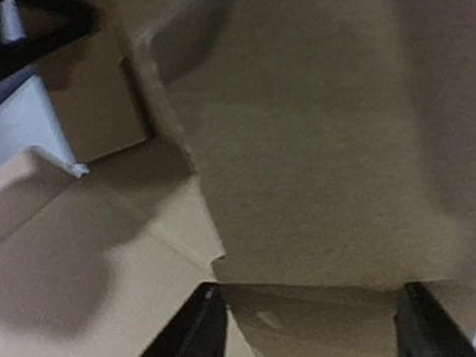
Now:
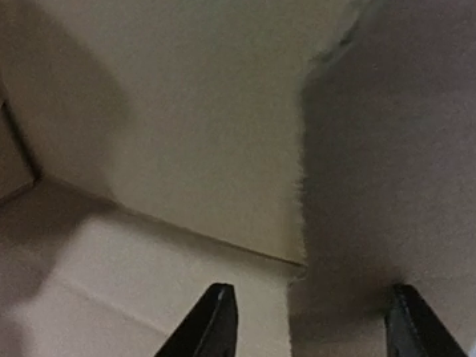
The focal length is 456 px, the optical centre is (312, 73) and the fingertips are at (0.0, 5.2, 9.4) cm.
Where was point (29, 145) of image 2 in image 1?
[147, 104]
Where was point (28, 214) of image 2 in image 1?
[135, 169]
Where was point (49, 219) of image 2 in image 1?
[155, 176]
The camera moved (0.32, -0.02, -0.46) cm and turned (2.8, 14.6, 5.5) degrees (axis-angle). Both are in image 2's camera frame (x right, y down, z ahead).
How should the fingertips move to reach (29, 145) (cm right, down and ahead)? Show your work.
Match in image 1: (147, 104)
Lens distortion: too large to triangulate
Depth: about 26.2 cm
Right of the camera: about -18.9 cm
Down from the camera: about 4.8 cm
Offset = (right, down, depth) - fingertips = (-18.9, 4.8, 26.2) - (0.0, 5.2, 9.4) = (-18.9, -0.4, 16.8) cm
If I closed now, would that point be between the fingertips? no
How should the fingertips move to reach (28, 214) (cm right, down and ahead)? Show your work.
Match in image 1: (135, 169)
Lens distortion: too large to triangulate
Depth: about 24.9 cm
Right of the camera: about -18.6 cm
Down from the camera: about 9.2 cm
Offset = (right, down, depth) - fingertips = (-18.6, 9.2, 24.9) - (0.0, 5.2, 9.4) = (-18.6, 4.0, 15.5) cm
If I closed now, would that point be between the fingertips? no
